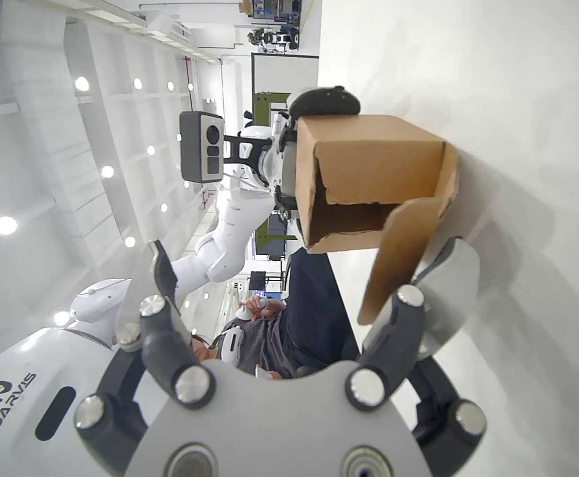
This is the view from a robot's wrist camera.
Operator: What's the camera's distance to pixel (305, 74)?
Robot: about 143.7 cm
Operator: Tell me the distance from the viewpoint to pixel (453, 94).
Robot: about 11.6 cm
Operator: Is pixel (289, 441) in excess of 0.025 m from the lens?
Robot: yes
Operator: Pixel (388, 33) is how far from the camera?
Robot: about 17.9 cm
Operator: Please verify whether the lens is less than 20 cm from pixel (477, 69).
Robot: yes
